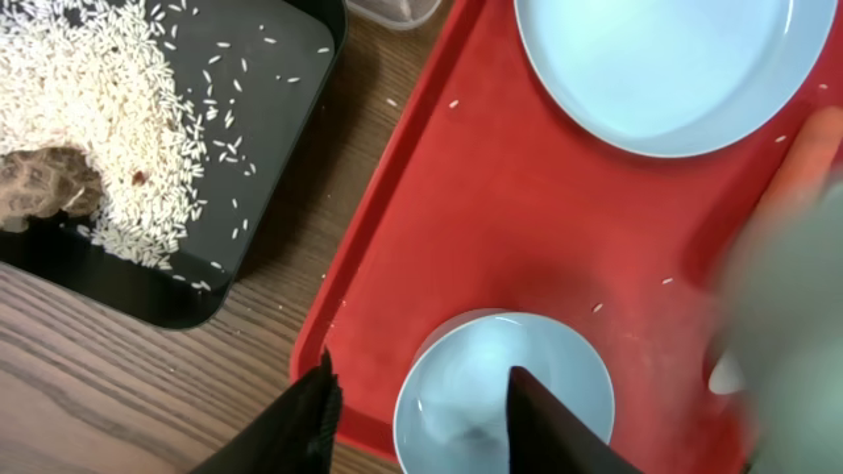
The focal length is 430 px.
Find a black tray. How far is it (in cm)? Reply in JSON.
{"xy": [306, 24], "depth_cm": 22.9}
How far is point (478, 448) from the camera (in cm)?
25.6
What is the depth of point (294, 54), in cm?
23.1
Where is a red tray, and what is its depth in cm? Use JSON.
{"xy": [522, 219], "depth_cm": 25.7}
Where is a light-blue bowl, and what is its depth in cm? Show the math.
Position in the image: (672, 73)
Edges: (540, 79), (804, 79)
Span in pixels = 804 - 540 = 264 px
Physical span ≈ 15.3 cm
Distance from the camera = focal length * physical span / span in pixels = 430 * 15.3 / 264 = 24.9 cm
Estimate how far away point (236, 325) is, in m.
0.252
